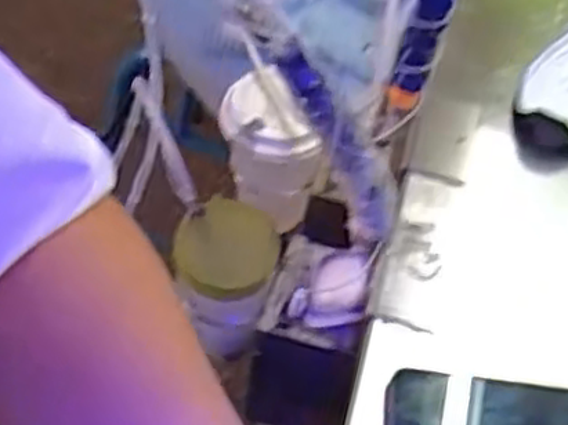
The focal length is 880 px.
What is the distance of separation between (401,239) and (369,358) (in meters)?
0.102

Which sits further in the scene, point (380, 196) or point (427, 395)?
point (380, 196)

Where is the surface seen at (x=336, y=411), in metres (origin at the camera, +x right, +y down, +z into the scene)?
(0.039, 0.147, 0.645)

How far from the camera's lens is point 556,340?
1.935ft

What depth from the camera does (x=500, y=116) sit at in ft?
2.390

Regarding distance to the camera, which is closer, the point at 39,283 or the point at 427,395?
the point at 39,283

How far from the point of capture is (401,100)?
0.717 m

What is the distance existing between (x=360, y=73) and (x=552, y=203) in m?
0.324

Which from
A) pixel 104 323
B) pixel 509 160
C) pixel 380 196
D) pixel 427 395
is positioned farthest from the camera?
pixel 509 160

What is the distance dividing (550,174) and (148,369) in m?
0.465

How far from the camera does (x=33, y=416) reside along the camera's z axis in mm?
342

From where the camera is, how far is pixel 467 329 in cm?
58.7

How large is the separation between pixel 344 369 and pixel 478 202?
0.542 feet

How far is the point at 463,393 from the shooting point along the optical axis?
21.82 inches

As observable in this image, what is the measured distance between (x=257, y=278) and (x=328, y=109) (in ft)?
0.499

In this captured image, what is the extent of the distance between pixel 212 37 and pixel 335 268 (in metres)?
0.417

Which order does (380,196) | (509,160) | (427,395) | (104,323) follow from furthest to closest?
1. (509,160)
2. (380,196)
3. (427,395)
4. (104,323)

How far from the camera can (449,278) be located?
616 mm

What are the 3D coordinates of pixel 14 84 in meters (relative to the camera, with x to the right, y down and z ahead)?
(-0.092, -0.044, 0.313)

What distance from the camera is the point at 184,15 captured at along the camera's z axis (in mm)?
993

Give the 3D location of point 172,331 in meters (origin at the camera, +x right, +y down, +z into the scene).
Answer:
(-0.043, 0.047, 0.350)

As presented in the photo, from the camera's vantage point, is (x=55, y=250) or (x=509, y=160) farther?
(x=509, y=160)

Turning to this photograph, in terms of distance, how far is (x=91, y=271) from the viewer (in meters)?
0.357
